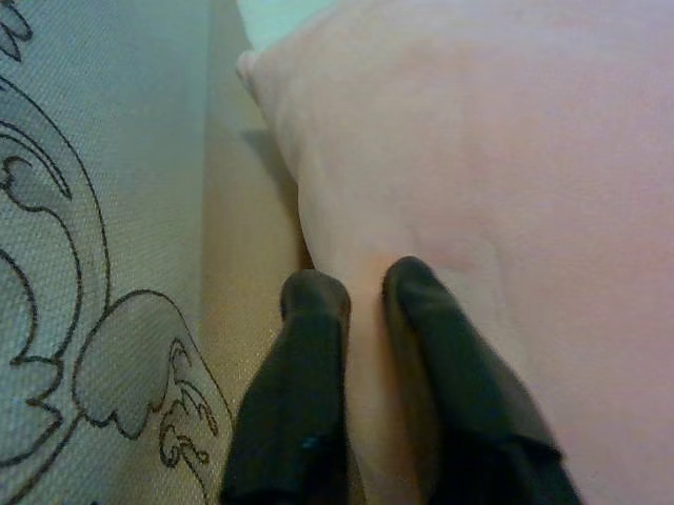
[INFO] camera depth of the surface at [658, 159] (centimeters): 10.4
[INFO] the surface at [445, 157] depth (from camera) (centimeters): 11.8
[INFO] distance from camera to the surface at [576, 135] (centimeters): 11.2
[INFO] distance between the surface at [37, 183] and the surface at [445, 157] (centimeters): 10.3
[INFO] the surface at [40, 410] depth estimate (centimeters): 7.9
